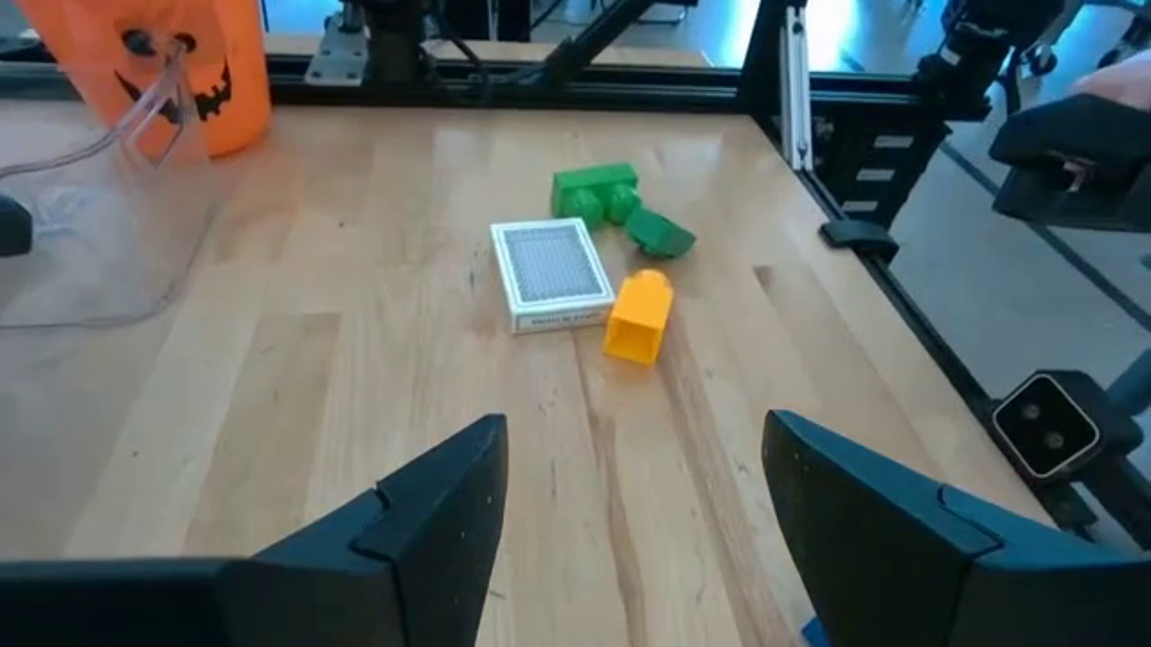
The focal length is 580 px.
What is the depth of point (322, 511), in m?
0.267
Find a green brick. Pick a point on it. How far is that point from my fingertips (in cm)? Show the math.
Where the fingertips would meet: pixel (634, 431), depth ≈ 11.0 cm
Green brick: pixel (666, 241), depth ≈ 41.1 cm
Forward = object depth - fingertip depth = 41.1 - 11.0 = 30.1 cm
Right of the fingertips ≈ 5.0 cm
Down from the fingertips ≈ -8.1 cm
Distance = sqrt(forward^2 + right^2 + down^2) = sqrt(30.1^2 + 5.0^2 + (-8.1)^2) = 31.6 cm
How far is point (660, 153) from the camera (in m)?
0.536
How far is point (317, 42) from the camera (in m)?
0.609
